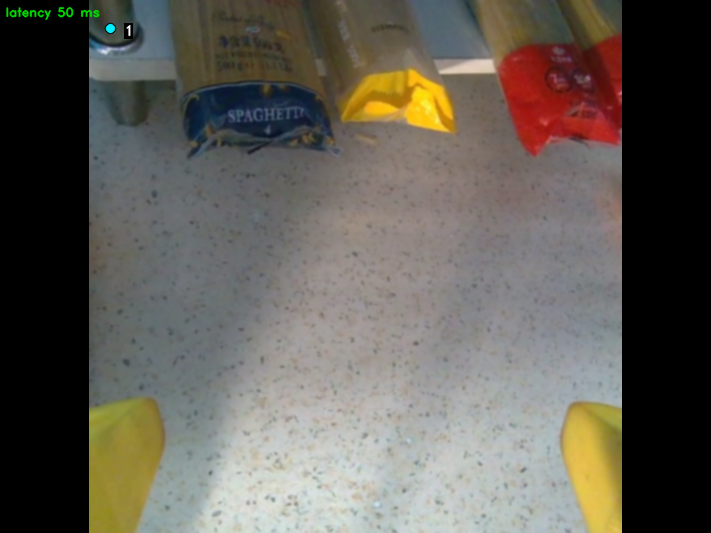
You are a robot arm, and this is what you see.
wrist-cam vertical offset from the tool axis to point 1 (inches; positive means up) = +3.2
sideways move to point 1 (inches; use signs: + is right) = -5.1
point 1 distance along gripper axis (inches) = 7.1
